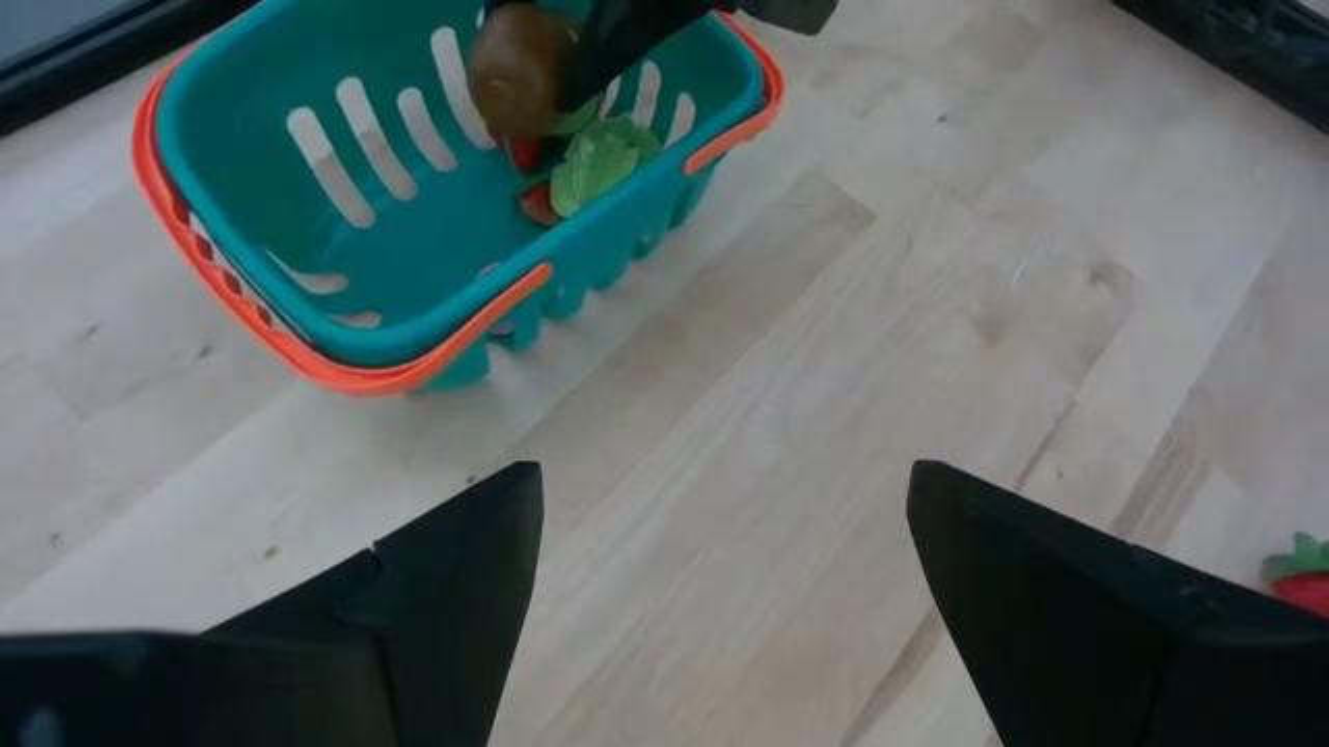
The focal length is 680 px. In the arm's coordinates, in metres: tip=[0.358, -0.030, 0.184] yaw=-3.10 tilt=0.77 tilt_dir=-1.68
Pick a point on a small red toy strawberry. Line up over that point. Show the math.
Small red toy strawberry: at (1294, 571)
Spot straight below the gripper: (629, 605)
Error right in the image ≈ 0.304 m
Error up in the image ≈ 0.015 m
Image right, in the arm's axes = (cos(yaw), sin(yaw)) = (cos(-3.10), sin(-3.10)) = (-0.999, -0.042)
Image up, in the arm's axes = (-sin(yaw), cos(yaw)) = (0.042, -0.999)
Move = error right * image right + error up * image up = 0.304 * (-0.999, -0.042) + 0.015 * (0.042, -0.999) = (-0.303, -0.028) m
New position = tip + move = (0.358, -0.030) + (-0.303, -0.028) = (0.055, -0.058) m
Length of the move = sqrt((-0.303)^2 + (-0.028)^2) = 0.304 m
Already lined up (within 0.02 m)? 0.304 >= 0.02, so no
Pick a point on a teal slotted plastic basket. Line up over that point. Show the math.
Teal slotted plastic basket: at (312, 137)
Spot straight below the gripper: (629, 605)
Error right in the image ≈ -0.155 m
Error up in the image ≈ 0.196 m
Image right, in the arm's axes = (cos(yaw), sin(yaw)) = (cos(-3.10), sin(-3.10)) = (-0.999, -0.042)
Image up, in the arm's axes = (-sin(yaw), cos(yaw)) = (0.042, -0.999)
Move = error right * image right + error up * image up = -0.155 * (-0.999, -0.042) + 0.196 * (0.042, -0.999) = (0.163, -0.189) m
New position = tip + move = (0.358, -0.030) + (0.163, -0.189) = (0.521, -0.219) m
Length of the move = sqrt(0.163^2 + (-0.189)^2) = 0.250 m
Already lined up (within 0.02 m)? 0.250 >= 0.02, so no
